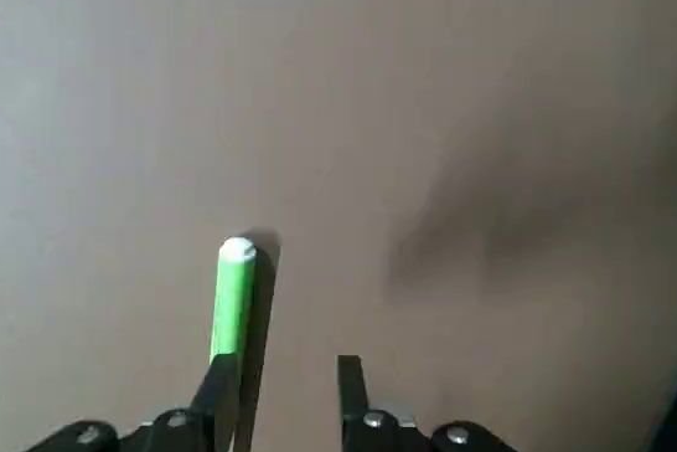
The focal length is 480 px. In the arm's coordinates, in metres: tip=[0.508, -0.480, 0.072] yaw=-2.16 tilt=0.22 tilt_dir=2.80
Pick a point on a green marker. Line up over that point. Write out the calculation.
Green marker: at (233, 307)
Spot straight below the gripper: (288, 282)
Offset right in the picture ~ -0.024 m
Offset up in the picture ~ -0.005 m
Picture right, in the arm's axes = (cos(yaw), sin(yaw)) = (cos(-2.16), sin(-2.16)) = (-0.556, -0.831)
Picture up, in the arm's axes = (-sin(yaw), cos(yaw)) = (0.831, -0.556)
Move = offset right * picture right + offset up * picture up = -0.024 * (-0.556, -0.831) + (-0.005) * (0.831, -0.556) = (0.009, 0.023) m
New position = tip + move = (0.508, -0.480) + (0.009, 0.023) = (0.517, -0.457) m
Length of the move = sqrt(0.009**2 + 0.023**2) = 0.025 m
Lined up to begin with (within 0.02 m)? 0.025 >= 0.02, so no
